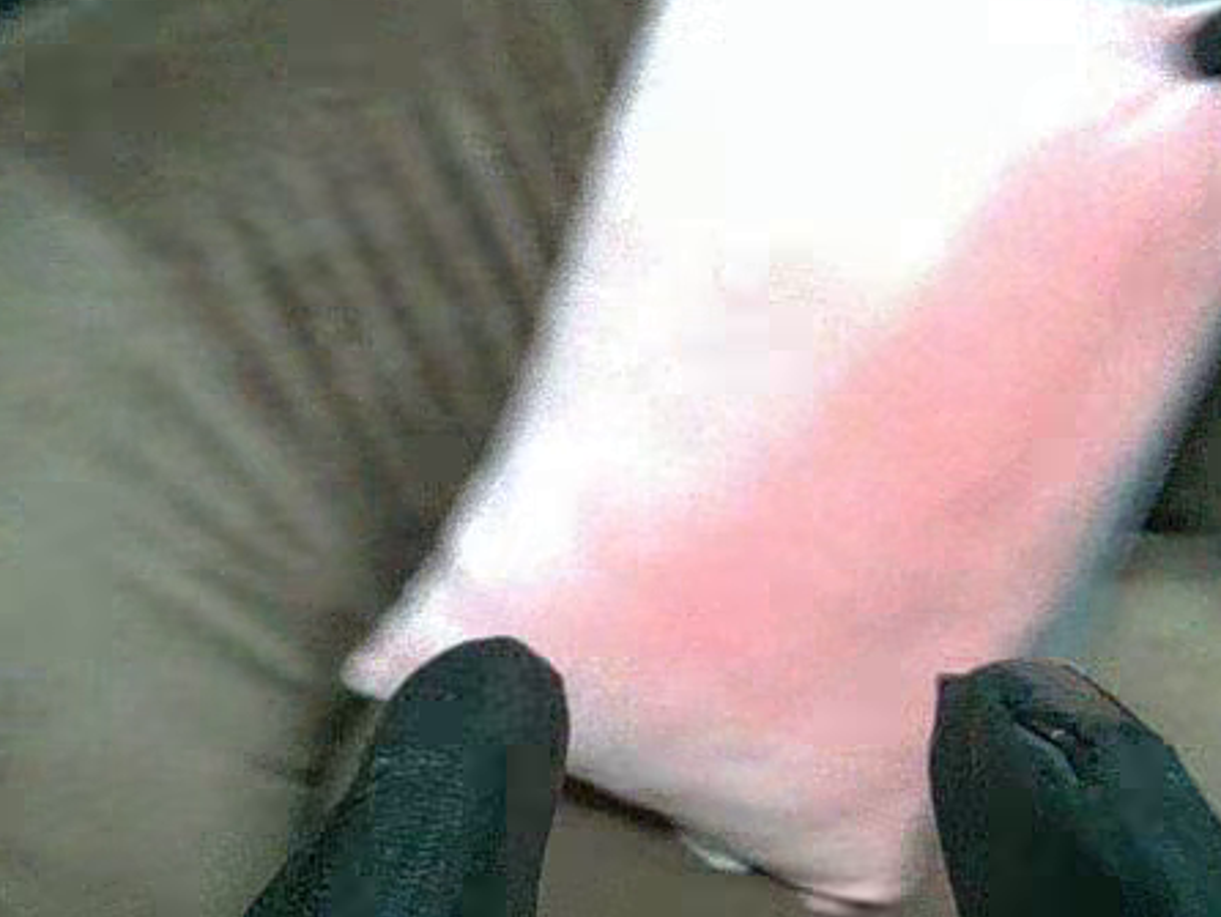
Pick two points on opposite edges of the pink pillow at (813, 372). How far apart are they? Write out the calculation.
Real size ≈ 25.7 cm
Opposite edges: (574, 260), (1109, 512)
Size in pixels = sqrt((1109 - 574)^2 + (512 - 260)^2) = 591 px
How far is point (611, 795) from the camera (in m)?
0.584
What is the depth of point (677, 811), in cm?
54.1
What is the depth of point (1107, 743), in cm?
7.8
